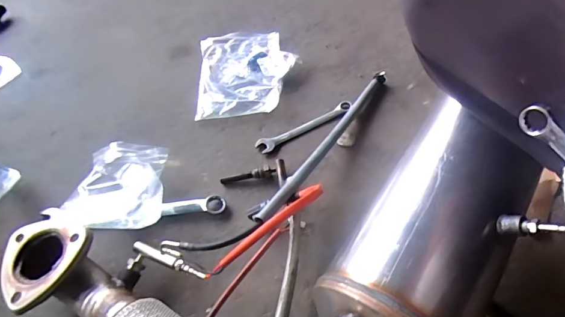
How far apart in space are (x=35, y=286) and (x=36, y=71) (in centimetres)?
54.7

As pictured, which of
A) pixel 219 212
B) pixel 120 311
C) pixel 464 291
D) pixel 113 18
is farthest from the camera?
pixel 113 18

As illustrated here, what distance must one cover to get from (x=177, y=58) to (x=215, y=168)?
31.8 centimetres

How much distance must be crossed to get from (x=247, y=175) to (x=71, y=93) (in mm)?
414

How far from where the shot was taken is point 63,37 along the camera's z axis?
3.037 ft

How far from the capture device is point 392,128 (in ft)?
2.155

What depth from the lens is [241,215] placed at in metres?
0.580

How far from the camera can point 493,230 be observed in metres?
0.369

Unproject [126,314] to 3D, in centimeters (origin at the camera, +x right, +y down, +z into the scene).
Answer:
(-17.1, 17.2, 42.7)

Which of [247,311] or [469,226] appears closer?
[469,226]

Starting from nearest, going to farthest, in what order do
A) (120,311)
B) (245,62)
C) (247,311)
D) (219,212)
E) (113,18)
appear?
(120,311) < (247,311) < (219,212) < (245,62) < (113,18)

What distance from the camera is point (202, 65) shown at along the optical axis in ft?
2.591

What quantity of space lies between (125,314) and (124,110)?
0.414 metres

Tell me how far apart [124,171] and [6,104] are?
342 millimetres

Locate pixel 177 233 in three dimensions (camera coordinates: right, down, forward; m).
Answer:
(-0.156, 0.112, 0.573)

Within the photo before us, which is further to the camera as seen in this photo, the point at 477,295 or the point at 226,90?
the point at 226,90

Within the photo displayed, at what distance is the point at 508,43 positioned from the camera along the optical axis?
0.961 ft

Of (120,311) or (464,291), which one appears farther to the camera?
(120,311)

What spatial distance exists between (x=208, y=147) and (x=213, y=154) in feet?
0.059

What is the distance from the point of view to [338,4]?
0.933 meters

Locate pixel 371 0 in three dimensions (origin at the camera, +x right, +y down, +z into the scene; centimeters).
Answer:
(22.1, -38.9, 93.7)

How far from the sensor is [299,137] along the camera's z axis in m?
0.658

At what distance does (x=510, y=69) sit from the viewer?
1.006 ft
